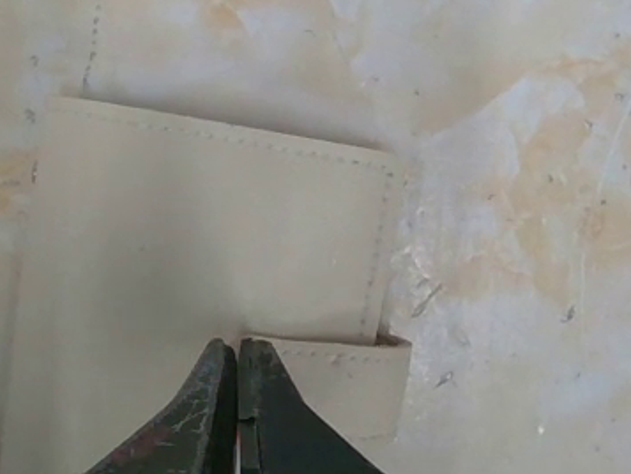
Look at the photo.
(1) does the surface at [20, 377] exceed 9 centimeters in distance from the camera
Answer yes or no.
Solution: Yes
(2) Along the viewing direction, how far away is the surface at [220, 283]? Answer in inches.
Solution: I'd say 6.6 inches.
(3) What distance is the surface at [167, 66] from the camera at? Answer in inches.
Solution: About 6.6 inches.
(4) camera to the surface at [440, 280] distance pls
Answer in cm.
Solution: I'd say 17.9 centimeters.
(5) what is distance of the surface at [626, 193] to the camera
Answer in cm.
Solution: It's roughly 18.4 centimeters from the lens.
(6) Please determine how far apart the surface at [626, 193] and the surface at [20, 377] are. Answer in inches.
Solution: Straight line: 5.7 inches.
